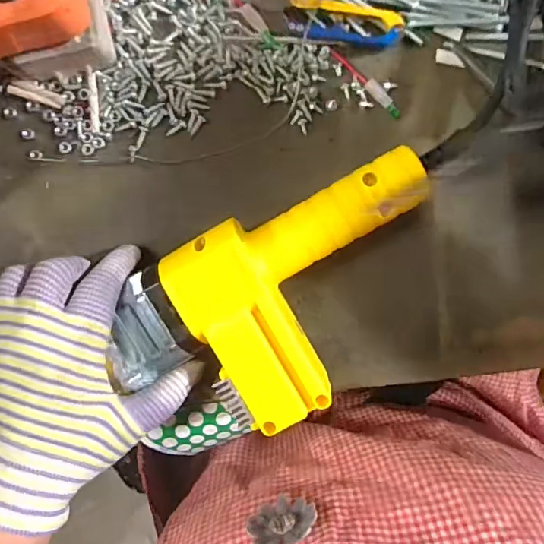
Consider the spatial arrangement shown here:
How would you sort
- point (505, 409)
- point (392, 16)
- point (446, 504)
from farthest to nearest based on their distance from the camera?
point (505, 409)
point (392, 16)
point (446, 504)

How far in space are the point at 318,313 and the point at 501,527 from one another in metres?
0.150

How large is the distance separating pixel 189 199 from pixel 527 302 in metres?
0.227

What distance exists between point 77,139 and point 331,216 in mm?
168

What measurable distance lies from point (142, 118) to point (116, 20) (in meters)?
0.057

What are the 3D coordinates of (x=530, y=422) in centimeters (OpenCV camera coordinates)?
(22.4, 13.2, 40.8)

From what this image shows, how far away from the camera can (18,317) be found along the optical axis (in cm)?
24.4

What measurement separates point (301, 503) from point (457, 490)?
77 millimetres

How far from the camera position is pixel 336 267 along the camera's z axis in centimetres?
30.6

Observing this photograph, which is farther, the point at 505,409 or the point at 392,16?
the point at 505,409

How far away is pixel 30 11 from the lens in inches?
9.11

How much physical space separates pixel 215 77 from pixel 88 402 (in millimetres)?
205

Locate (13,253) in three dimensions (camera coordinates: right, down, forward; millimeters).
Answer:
(-170, -12, 307)

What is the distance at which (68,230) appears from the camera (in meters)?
0.306

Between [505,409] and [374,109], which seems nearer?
[374,109]

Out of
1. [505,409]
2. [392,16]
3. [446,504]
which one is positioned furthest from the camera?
[505,409]

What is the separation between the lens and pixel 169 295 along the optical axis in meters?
0.254

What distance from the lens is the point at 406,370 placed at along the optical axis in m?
0.305

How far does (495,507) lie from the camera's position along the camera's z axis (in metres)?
0.213

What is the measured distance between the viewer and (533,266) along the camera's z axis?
302mm

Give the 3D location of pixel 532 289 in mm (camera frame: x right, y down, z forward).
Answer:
(166, 12, 303)

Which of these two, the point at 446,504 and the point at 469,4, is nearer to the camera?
the point at 446,504

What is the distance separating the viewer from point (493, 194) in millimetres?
299
